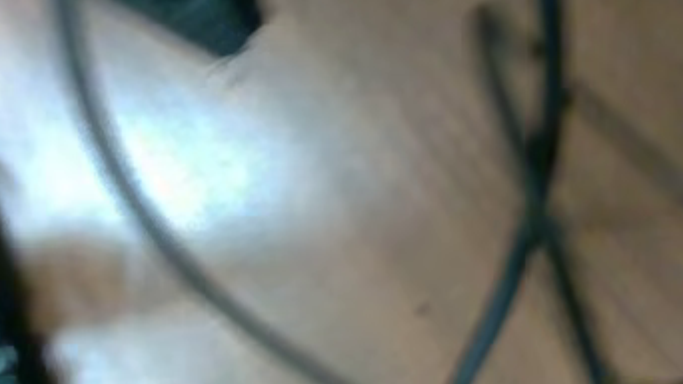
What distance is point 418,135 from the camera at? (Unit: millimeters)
352 millimeters
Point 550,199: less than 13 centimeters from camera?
nope
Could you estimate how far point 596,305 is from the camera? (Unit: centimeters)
28.2 centimeters
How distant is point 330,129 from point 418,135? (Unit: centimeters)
6.0 centimeters
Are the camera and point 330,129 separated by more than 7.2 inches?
yep
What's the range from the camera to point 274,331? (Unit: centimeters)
38.1 centimeters
